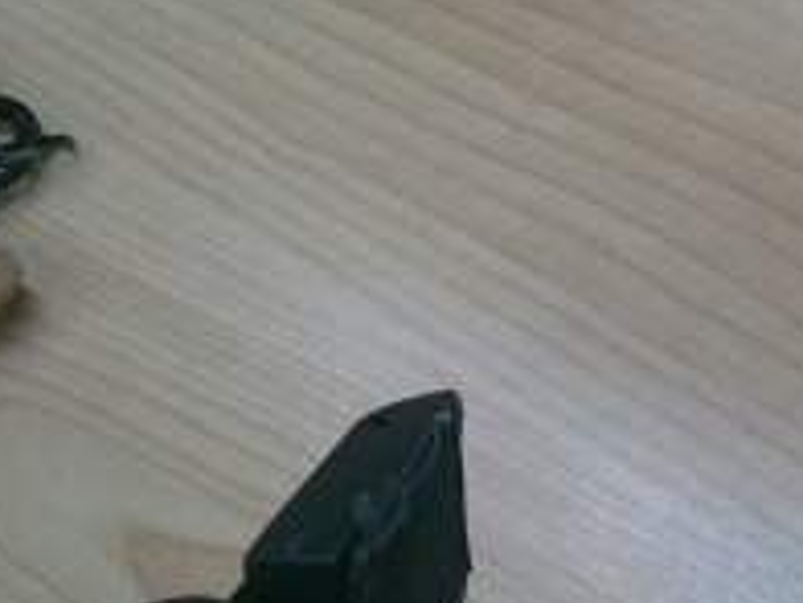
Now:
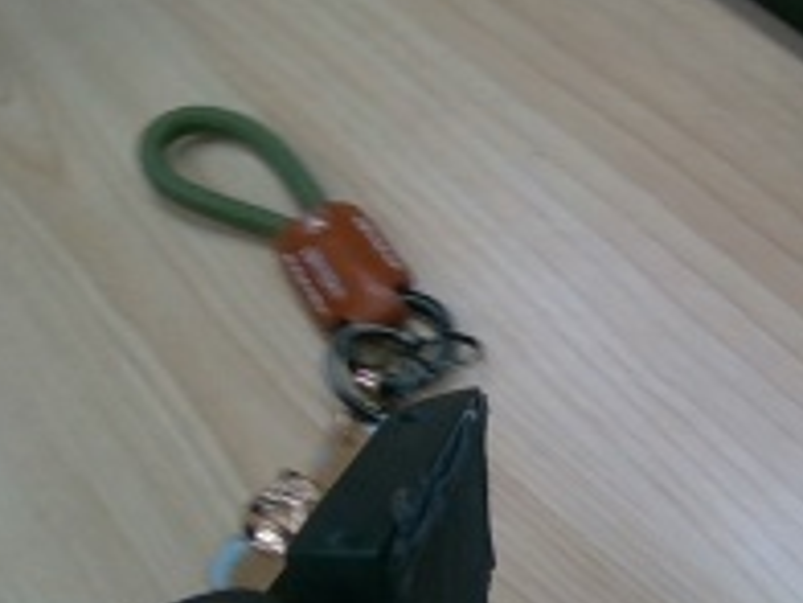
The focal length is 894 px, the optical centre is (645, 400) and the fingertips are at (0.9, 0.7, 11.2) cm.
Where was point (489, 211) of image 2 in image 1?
[88, 15]
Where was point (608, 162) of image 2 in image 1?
out of view
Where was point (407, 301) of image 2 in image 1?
out of view
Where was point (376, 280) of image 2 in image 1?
out of view
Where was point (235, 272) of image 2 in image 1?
out of view
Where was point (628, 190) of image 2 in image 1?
out of view
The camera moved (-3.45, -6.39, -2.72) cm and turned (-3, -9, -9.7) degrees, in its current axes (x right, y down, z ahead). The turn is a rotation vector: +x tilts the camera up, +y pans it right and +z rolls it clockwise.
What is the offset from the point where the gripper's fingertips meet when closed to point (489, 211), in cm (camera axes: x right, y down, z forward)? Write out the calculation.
Match in image 1: (88, 15)
Lens distortion: small
With the camera's turn undone = (88, 15) rotated by (3, 9, 9.7) degrees = (326, -84)
Shift in y = -84 - 211 = -295 px
Pixels from centre = -84 - 400 = -484 px
Depth = (focal length * move down - pixels from centre * move ahead) / shift = (894 * (-6.39) - (-484) * (-2.72)) / (-295) = (-5712.66 - 1316.48) / (-295) = -7029.14 / (-295) = 23.8 cm
Right of the camera = (x - centre x) * depth / focal length = (489 - 645) * 23.8 / 894 = -4.2 cm
Down from the camera = (y - centre y) * depth / focal length = (211 - 400) * 23.8 / 894 = -5.0 cm
From the fingertips = (right, down, depth) - fingertips = (-4.2, -5.0, 23.8) - (0.9, 0.7, 11.2) = (-5.1, -5.7, 12.6) cm
If I closed now, would that point be between the fingertips? no
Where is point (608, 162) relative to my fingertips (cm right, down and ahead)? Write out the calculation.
Match in image 1: out of view, so can't triangulate
Depth ≈ 23.9 cm
Right of the camera = (x - centre x) * depth / focal length = (608 - 645) * 23.9 / 894 = -1.0 cm
Down from the camera = (y - centre y) * depth / focal length = (162 - 400) * 23.9 / 894 = -6.4 cm
From the fingertips = (right, down, depth) - fingertips = (-1.0, -6.4, 23.9) - (0.9, 0.7, 11.2) = (-1.9, -7.1, 12.7) cm
If I closed now, would that point be between the fingertips? no
